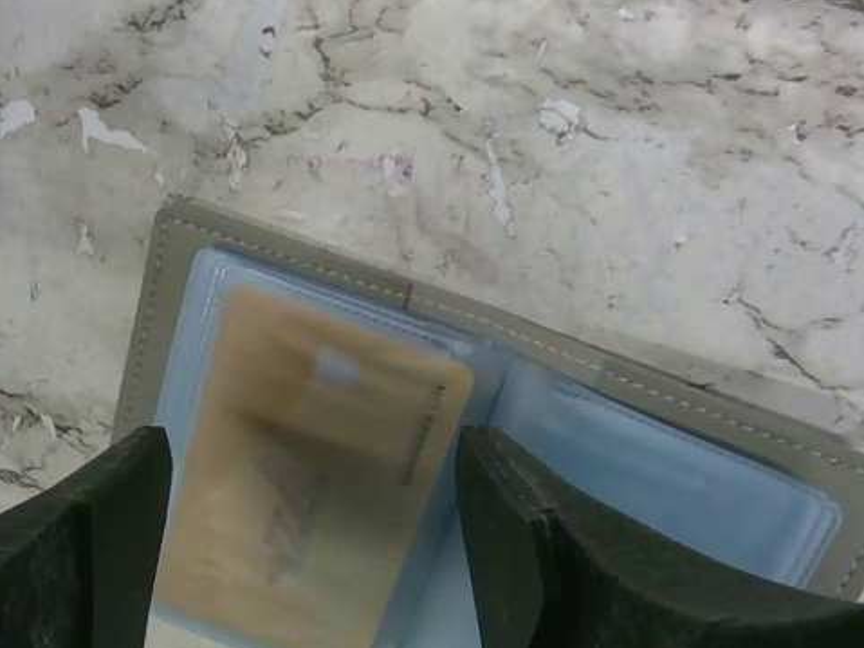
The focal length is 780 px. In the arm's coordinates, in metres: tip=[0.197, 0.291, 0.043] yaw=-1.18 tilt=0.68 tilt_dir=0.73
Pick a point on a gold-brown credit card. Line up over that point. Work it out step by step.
Gold-brown credit card: pixel (330, 403)
Going straight down, the gripper lands at: (339, 412)
Error right in the image ≈ -0.002 m
Error up in the image ≈ 0.002 m
Image right, in the arm's axes = (cos(yaw), sin(yaw)) = (cos(-1.18), sin(-1.18)) = (0.381, -0.925)
Image up, in the arm's axes = (-sin(yaw), cos(yaw)) = (0.925, 0.381)
Move = error right * image right + error up * image up = -0.002 * (0.381, -0.925) + 0.002 * (0.925, 0.381) = (0.001, 0.003) m
Goal = tip + move = (0.197, 0.291) + (0.001, 0.003) = (0.198, 0.294) m
Distance to move = sqrt(0.001^2 + 0.003^2) = 0.003 m
Lined up before the move (within 0.02 m)? 0.003 < 0.02, so yes
